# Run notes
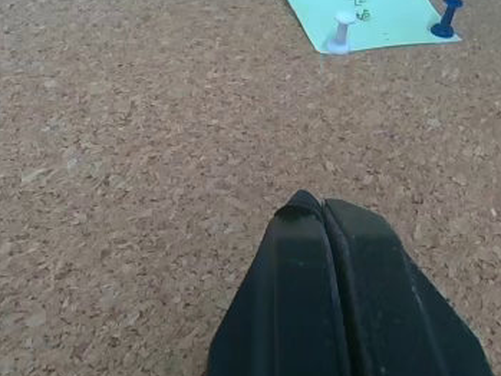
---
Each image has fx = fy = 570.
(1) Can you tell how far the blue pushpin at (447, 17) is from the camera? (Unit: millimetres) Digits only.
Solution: 177
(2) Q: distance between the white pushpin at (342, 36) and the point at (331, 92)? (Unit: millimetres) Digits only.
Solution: 26
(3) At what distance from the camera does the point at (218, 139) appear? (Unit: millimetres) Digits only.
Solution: 138
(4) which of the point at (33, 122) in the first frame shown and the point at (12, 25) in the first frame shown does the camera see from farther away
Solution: point at (12, 25) in the first frame shown
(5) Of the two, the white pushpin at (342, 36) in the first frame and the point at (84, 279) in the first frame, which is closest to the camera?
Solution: point at (84, 279) in the first frame
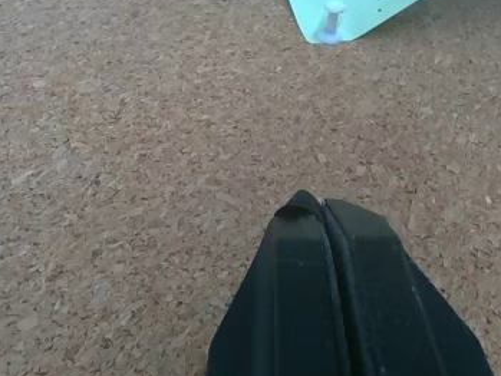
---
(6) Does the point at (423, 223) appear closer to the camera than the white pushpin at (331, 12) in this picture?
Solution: Yes.
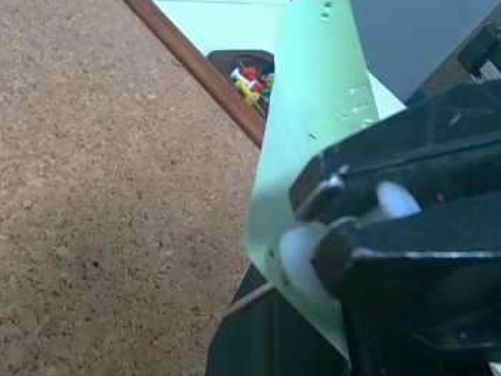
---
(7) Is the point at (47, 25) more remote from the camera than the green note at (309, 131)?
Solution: Yes.
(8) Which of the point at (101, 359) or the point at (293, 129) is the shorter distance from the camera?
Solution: point at (293, 129)
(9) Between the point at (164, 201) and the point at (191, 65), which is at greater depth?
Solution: point at (191, 65)
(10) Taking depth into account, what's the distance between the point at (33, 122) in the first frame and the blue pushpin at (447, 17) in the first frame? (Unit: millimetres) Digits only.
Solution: 129
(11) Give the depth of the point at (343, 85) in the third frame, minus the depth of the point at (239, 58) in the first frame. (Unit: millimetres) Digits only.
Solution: -89
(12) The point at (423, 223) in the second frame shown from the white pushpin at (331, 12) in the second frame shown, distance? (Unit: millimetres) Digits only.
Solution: 81
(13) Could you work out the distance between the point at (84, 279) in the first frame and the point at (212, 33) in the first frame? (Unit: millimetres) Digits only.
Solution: 96
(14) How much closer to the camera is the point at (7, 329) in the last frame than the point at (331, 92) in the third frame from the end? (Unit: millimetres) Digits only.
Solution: 35
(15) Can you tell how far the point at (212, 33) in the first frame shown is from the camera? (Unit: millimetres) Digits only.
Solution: 176
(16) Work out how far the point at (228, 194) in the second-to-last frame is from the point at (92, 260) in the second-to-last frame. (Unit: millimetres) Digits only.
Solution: 31
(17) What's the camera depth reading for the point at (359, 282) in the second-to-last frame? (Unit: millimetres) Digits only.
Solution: 71
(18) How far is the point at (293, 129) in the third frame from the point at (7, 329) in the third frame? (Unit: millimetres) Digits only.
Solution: 83
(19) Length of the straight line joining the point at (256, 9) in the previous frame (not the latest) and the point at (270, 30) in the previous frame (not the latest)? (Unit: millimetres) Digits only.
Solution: 15
